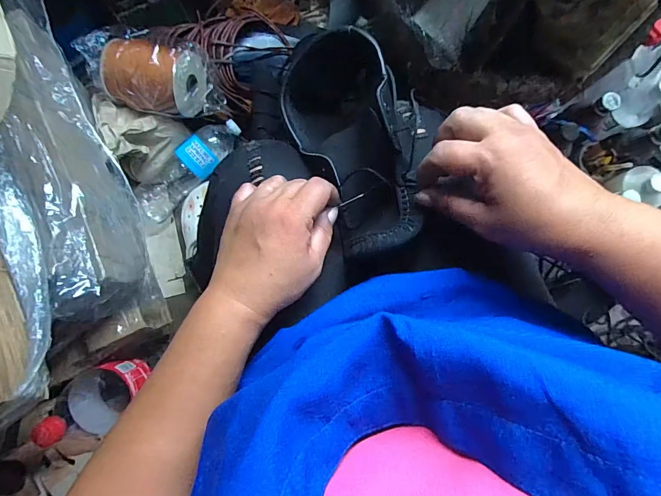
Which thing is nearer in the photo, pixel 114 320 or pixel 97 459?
pixel 97 459

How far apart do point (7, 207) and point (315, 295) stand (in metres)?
0.292

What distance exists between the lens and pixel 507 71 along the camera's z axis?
0.492 metres

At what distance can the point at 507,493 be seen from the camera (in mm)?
147

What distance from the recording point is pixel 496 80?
19.52 inches

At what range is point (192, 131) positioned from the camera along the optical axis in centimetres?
73.3

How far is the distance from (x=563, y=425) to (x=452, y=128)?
0.658ft

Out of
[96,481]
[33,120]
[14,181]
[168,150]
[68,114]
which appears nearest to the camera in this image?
[96,481]

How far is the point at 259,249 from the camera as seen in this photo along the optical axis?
0.919 ft

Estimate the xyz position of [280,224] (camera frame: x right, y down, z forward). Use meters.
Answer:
(-0.037, -0.017, 0.281)

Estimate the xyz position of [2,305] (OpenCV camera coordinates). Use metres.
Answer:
(-0.288, 0.050, 0.328)

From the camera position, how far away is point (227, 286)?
27.9 cm

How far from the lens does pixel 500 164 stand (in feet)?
0.793

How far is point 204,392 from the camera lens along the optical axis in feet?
0.840

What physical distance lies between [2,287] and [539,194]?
43.9 centimetres

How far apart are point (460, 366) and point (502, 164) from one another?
5.63 inches

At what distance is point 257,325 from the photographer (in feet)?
0.916

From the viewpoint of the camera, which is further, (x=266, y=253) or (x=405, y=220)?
(x=405, y=220)

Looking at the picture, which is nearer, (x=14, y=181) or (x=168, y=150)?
(x=14, y=181)

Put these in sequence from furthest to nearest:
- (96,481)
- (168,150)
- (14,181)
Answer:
1. (168,150)
2. (14,181)
3. (96,481)

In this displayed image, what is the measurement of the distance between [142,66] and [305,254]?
0.525 meters

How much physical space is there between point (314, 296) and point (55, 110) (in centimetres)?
44.1

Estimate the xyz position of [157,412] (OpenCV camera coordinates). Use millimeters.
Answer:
(-114, 108, 248)
